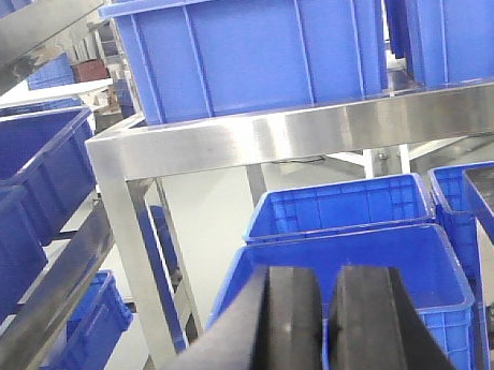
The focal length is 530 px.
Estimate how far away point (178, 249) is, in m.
1.458
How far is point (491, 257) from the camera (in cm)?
64.0
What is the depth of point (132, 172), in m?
0.662
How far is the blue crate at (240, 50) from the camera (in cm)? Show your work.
Real size ≈ 31.5 cm
Opposite edges: (132, 68), (381, 27)
Apparent size = √((381 − 132)² + (68 − 27)²) = 252 px
Distance from the camera = focal length × real size ÷ apparent size = 530 × 31.5 ÷ 252 = 66.2 cm
